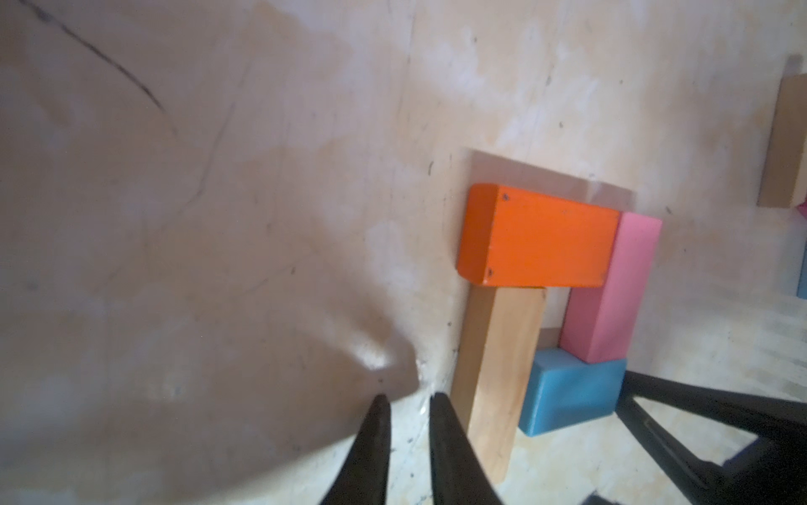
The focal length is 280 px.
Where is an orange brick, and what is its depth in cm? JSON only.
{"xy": [536, 239], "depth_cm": 9.2}
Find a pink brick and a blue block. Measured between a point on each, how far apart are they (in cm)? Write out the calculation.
Pink brick: pixel (603, 309), depth ≈ 11.6 cm
Blue block: pixel (573, 390), depth ≈ 11.9 cm
Gap in the image plane ≈ 3.4 cm
Depth gap = 11.9 − 11.6 = 0.3 cm
Distance = √(gap in the image plane² + depth gap²) = √(3.4² + 0.3²) = 3.4 cm
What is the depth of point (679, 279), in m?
0.166
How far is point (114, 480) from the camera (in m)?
0.069
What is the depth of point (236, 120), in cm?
6.6
